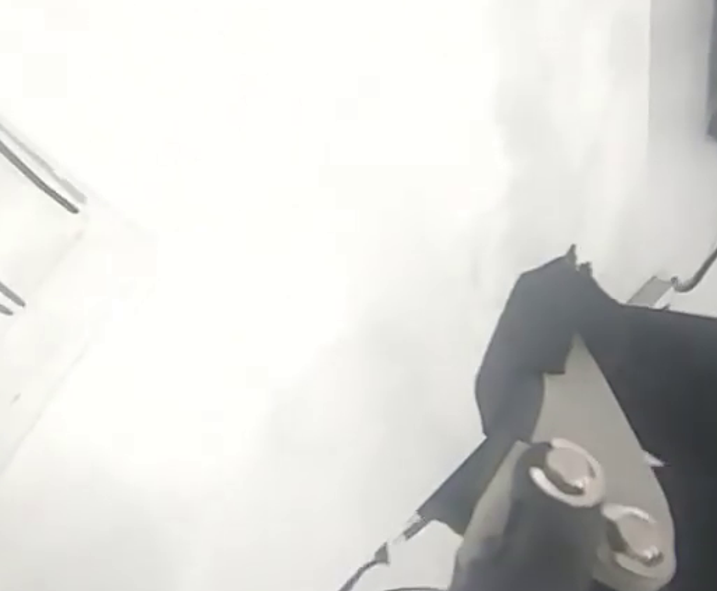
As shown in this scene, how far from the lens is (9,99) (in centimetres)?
17.2

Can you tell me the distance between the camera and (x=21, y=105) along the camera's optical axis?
17.6 cm

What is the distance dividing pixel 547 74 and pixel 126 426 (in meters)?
0.307

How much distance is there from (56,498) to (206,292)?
0.325 feet

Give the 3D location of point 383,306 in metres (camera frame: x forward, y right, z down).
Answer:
(0.340, 0.008, 0.005)

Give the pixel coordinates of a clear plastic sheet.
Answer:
(44, 301)

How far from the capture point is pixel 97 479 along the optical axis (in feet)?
0.779

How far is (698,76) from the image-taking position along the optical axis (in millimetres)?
2294

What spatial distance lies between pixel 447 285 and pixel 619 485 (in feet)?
0.924

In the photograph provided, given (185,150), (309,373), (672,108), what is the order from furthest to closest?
(672,108) → (309,373) → (185,150)

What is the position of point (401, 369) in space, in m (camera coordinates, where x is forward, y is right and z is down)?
(0.368, 0.018, 0.040)

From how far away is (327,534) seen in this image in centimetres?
36.1

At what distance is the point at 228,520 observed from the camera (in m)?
0.300

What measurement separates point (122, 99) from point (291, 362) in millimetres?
150

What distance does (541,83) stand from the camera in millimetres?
388

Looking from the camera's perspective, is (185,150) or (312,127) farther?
(312,127)

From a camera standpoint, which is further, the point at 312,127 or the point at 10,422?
the point at 312,127

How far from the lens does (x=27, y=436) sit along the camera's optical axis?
0.210m
